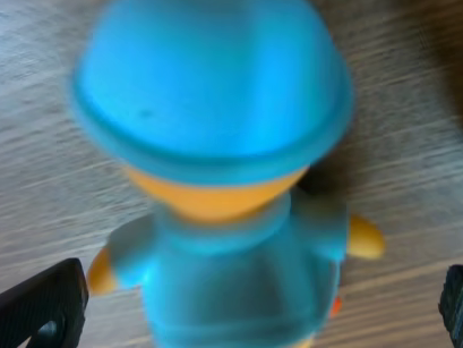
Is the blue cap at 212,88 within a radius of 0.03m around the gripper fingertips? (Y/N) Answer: N
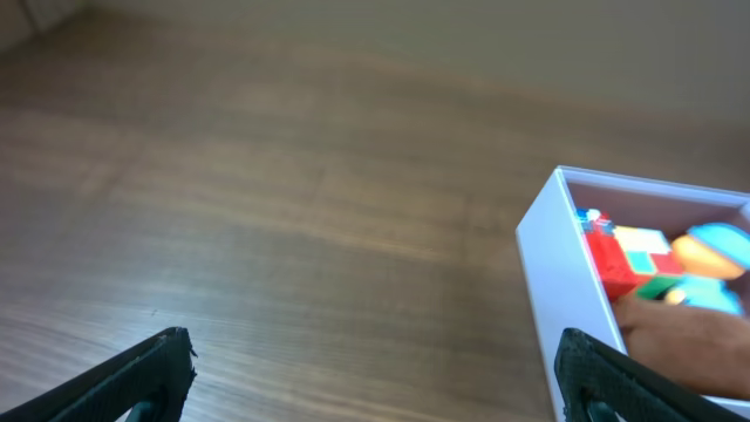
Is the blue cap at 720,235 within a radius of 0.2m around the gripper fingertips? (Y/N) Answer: N
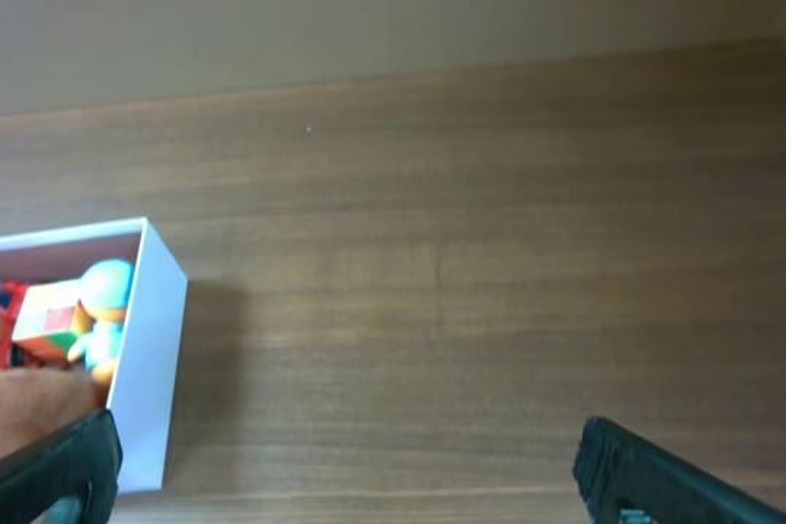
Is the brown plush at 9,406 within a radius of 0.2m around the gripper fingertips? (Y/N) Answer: N
